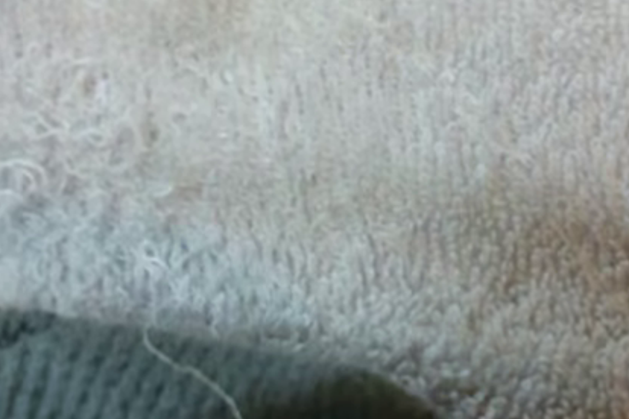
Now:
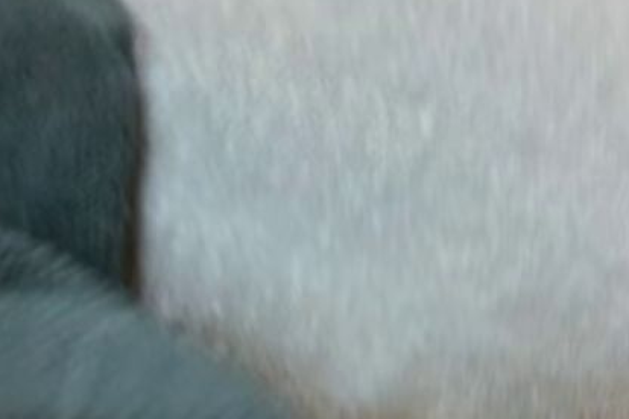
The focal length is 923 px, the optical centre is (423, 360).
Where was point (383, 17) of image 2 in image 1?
out of view
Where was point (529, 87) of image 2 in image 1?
out of view
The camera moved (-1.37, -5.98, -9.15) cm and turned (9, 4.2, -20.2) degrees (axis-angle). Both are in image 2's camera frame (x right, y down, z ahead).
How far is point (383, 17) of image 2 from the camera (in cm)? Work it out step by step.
In image 1: out of view, so can't triangulate
Estimated depth ≈ 26.0 cm
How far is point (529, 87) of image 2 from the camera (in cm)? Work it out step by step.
In image 1: out of view, so can't triangulate
Estimated depth ≈ 26.4 cm
